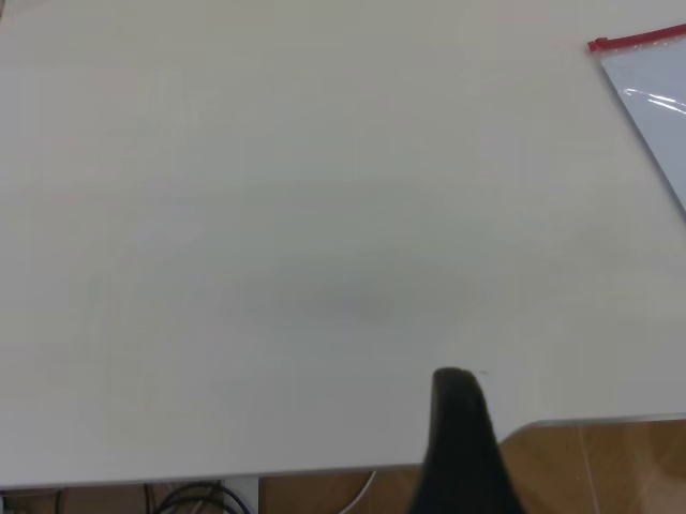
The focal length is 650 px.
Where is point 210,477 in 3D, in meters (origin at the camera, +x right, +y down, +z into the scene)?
(-0.087, 0.133, 0.412)

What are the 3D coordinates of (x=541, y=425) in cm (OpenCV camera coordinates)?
(12.6, 10.6, 43.4)

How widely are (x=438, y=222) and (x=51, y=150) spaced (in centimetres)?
31.5

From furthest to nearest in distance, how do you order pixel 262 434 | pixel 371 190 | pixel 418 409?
pixel 371 190
pixel 262 434
pixel 418 409

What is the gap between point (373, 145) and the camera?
546 millimetres

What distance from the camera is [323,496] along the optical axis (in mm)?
1106

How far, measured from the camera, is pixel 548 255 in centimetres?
49.6

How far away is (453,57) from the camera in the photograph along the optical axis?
59.4 cm

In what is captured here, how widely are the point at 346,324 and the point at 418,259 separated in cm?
7.7

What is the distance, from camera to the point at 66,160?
0.529 m

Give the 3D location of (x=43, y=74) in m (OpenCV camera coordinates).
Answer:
(-0.266, -0.166, 0.575)

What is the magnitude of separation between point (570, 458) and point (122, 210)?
95.1 cm

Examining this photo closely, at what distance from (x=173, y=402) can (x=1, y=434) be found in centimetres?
10.7

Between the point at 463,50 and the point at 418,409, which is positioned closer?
the point at 418,409

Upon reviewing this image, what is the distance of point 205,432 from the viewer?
1.382ft

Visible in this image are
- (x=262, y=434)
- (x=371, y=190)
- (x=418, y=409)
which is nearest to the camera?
(x=418, y=409)

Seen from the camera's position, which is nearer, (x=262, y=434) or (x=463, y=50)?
(x=262, y=434)

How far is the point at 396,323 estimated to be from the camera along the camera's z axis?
46.1 cm

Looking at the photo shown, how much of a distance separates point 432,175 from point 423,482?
1.501 feet

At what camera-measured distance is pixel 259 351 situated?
1.470ft

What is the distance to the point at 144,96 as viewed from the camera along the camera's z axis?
0.564 metres

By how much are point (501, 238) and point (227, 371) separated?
22.6cm
